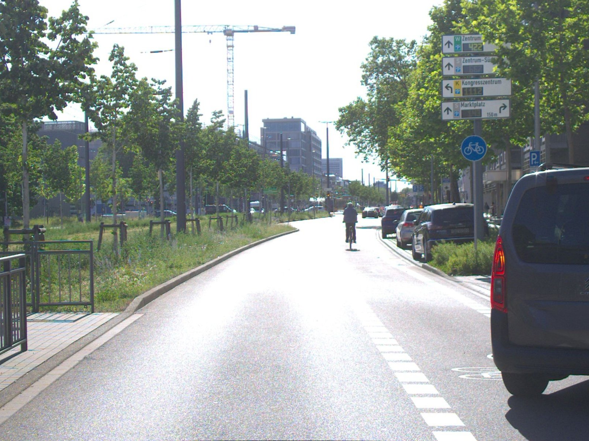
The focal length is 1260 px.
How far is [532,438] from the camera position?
820cm

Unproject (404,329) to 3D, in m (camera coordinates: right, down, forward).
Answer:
(1.32, 1.30, 15.09)

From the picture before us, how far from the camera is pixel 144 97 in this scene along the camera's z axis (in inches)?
1189

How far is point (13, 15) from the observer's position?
65.2 feet

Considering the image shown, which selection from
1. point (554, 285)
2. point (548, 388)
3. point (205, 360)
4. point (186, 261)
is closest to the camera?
point (554, 285)

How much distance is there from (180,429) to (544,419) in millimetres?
2556

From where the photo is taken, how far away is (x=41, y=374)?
10.9m

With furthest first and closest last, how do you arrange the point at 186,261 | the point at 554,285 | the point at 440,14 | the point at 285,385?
the point at 440,14 > the point at 186,261 > the point at 285,385 > the point at 554,285

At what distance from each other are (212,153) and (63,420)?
4273 cm

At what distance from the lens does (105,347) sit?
1292 cm

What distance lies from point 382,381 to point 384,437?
245 centimetres

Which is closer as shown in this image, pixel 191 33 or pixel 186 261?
pixel 186 261

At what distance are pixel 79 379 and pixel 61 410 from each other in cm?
148

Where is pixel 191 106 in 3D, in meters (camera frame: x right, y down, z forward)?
(-3.70, -4.10, 45.53)

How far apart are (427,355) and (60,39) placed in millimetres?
9923

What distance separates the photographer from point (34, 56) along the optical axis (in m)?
20.0

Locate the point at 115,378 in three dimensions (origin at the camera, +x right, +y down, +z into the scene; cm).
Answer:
(-151, 133, 1064)

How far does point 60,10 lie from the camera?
789 inches

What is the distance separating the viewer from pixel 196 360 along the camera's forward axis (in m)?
11.9

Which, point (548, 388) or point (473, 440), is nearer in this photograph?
point (473, 440)

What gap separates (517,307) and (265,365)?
319 centimetres

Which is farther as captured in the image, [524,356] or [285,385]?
[285,385]

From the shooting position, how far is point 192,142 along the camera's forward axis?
45.5 metres
